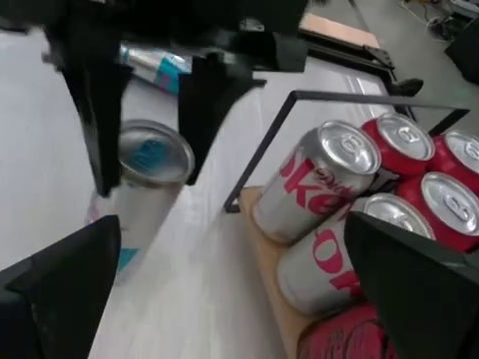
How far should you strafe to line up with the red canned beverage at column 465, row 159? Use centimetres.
right: 22.4 cm

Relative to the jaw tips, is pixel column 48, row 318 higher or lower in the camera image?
lower

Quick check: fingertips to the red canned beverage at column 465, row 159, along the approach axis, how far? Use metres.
0.175 m

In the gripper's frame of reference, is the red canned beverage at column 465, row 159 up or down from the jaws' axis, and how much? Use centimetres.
down: 2.6 cm

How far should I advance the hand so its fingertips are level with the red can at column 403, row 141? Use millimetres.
172 mm

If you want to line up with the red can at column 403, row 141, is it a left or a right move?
right

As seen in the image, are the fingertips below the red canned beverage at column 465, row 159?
yes

